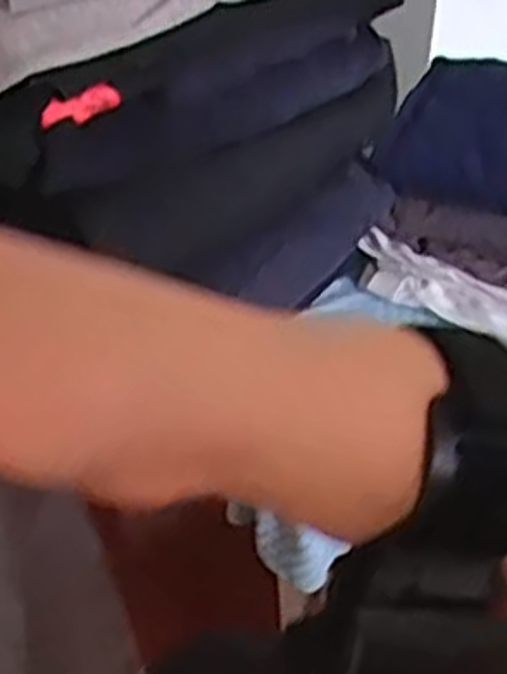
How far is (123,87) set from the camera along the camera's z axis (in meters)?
0.708

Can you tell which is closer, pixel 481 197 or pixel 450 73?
pixel 481 197

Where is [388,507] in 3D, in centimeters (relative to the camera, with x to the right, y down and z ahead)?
(3.3, 4.1, 25.7)

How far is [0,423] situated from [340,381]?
77 millimetres

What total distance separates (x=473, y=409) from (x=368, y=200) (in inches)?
26.52

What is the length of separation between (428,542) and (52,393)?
10.3 centimetres

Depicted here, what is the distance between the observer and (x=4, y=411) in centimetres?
21.8

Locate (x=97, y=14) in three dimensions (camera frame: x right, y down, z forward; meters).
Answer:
(-0.096, -0.199, 0.674)

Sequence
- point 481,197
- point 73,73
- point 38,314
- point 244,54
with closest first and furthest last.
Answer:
point 38,314 < point 73,73 < point 244,54 < point 481,197

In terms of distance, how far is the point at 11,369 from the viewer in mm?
219

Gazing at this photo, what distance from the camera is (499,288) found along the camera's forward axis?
91.6 cm

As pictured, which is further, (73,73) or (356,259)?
(356,259)

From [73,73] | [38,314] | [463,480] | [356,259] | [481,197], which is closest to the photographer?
[38,314]

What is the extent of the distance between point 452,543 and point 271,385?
0.215ft

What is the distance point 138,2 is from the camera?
0.684m

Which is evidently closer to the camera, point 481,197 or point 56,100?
point 56,100

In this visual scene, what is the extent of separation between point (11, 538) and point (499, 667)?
12.8 centimetres

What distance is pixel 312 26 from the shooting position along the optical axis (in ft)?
2.588

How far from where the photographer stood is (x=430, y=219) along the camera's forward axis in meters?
0.924

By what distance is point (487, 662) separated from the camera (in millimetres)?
271

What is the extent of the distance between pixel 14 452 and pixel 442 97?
804 millimetres

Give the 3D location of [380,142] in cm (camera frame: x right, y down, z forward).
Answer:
(10.8, -16.4, 91.0)

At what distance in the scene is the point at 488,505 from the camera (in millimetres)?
261
